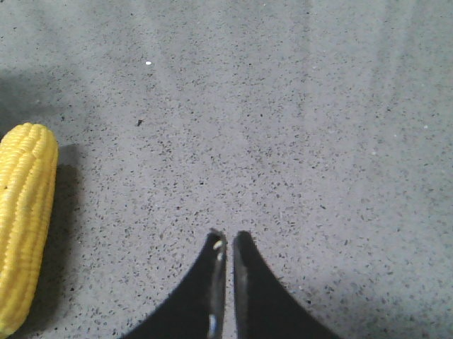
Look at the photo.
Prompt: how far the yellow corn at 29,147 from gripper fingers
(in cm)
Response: 20.5 cm from the fingertips.

